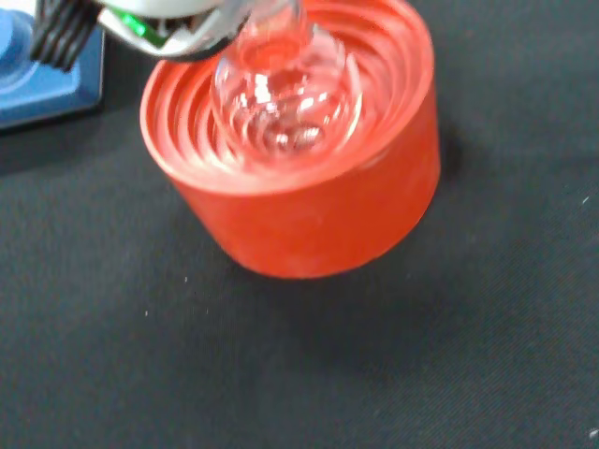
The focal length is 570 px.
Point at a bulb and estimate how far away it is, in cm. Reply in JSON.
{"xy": [285, 93], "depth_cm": 17.6}
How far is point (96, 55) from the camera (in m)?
0.263
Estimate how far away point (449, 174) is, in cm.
20.5
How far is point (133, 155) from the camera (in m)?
0.248
